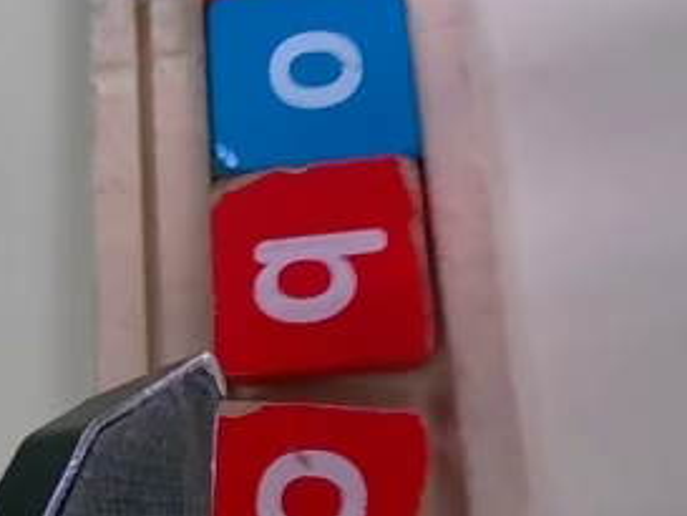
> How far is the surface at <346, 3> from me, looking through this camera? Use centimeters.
15.7 cm.
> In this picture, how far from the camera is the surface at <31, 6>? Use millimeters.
167 mm.
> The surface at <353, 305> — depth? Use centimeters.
14.1 cm.
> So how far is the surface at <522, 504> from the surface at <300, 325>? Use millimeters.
41 mm.
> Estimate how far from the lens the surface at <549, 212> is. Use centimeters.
15.6 cm.
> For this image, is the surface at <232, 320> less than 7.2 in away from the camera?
Yes.
